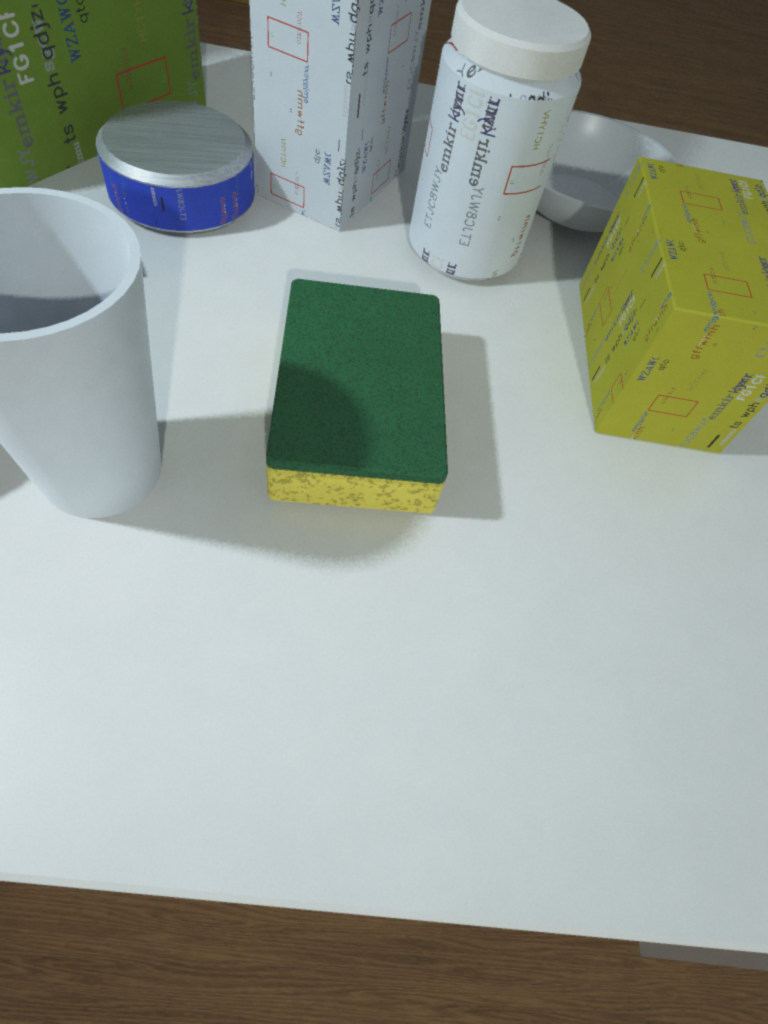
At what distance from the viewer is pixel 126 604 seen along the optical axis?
0.239 meters

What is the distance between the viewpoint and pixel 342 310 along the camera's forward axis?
0.984ft

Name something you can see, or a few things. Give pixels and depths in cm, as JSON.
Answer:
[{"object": "cup", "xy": [80, 363], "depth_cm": 18.3}, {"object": "box", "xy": [679, 308], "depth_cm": 25.4}]

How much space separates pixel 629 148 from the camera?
436 millimetres

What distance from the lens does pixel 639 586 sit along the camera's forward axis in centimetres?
27.4

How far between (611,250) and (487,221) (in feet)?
0.224

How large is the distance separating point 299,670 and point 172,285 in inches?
8.80

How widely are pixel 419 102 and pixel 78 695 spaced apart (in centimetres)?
48.1

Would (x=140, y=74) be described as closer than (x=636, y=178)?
No

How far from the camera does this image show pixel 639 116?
78.08 inches

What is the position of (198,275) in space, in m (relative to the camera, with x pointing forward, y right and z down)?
(0.344, -0.102, -0.130)

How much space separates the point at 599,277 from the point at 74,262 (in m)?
0.266

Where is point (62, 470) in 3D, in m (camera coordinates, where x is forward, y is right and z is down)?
(0.223, -0.114, -0.015)

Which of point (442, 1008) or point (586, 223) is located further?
point (442, 1008)

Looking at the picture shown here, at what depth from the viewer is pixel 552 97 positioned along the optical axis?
0.945 ft

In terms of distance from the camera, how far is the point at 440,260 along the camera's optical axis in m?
0.361

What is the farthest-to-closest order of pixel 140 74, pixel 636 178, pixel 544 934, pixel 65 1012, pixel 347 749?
pixel 544 934
pixel 65 1012
pixel 140 74
pixel 636 178
pixel 347 749

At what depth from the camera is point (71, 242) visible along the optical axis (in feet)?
0.696
